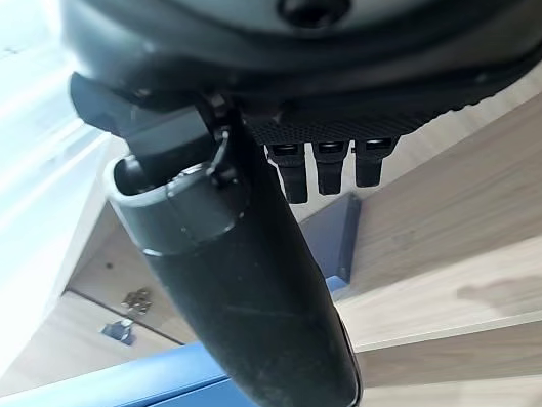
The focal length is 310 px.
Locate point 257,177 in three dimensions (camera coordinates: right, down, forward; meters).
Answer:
(-0.003, -0.005, 0.068)

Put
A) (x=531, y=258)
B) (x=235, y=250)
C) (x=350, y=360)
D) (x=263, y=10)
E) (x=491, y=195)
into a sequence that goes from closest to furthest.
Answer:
(x=263, y=10)
(x=235, y=250)
(x=350, y=360)
(x=531, y=258)
(x=491, y=195)

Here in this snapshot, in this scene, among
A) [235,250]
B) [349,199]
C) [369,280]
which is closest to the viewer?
[235,250]

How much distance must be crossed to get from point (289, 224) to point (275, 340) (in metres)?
0.029

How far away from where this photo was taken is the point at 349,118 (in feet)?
0.214

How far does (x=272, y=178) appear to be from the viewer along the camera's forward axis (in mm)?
72

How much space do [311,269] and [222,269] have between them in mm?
25

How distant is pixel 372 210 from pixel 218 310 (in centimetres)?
54.0

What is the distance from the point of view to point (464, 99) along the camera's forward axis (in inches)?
2.30

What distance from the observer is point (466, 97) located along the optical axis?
0.058 meters

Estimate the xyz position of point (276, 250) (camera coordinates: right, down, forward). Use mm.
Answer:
(1, 11, 70)

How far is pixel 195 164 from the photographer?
62 millimetres

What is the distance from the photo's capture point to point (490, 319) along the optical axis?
0.292m

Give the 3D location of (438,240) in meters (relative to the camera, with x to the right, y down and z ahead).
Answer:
(0.231, 0.051, 0.414)

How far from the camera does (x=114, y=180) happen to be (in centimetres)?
6.3

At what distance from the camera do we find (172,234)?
0.062 meters

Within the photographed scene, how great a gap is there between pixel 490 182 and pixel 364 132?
418mm

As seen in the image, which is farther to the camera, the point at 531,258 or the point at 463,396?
the point at 463,396

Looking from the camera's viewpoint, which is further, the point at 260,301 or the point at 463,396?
the point at 463,396

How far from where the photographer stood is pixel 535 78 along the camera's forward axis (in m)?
0.393

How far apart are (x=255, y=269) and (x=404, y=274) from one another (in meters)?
0.417
